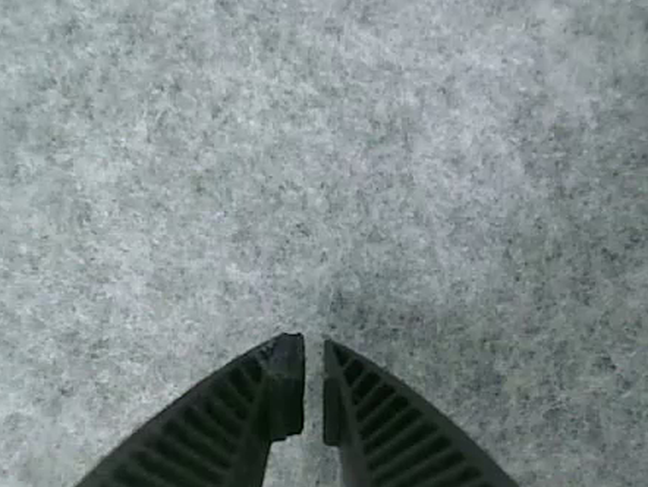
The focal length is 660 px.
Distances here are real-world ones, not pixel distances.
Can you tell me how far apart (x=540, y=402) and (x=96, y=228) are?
10.2 centimetres

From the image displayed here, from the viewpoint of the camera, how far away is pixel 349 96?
14.7 centimetres

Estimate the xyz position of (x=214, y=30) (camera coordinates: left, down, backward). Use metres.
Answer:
(0.024, -0.048, -0.150)

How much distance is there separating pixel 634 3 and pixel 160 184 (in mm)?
112

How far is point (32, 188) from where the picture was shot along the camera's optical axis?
147 mm

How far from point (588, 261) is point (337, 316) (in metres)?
0.055

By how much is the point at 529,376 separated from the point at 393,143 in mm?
58

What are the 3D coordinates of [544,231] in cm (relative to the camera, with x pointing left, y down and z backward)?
(-4.8, -0.3, -14.0)

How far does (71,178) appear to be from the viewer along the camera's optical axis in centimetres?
14.7

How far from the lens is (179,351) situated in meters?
0.142

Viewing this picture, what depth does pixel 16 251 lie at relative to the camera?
146 mm

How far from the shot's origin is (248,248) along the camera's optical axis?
0.144m

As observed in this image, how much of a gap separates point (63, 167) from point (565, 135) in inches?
4.32

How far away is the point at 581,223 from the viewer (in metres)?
0.140

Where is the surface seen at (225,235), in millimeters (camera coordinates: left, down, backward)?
(21, -2, -144)

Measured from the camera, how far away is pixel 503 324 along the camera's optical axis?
13.9 cm

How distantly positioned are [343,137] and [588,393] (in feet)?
0.248

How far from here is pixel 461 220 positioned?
0.142 m
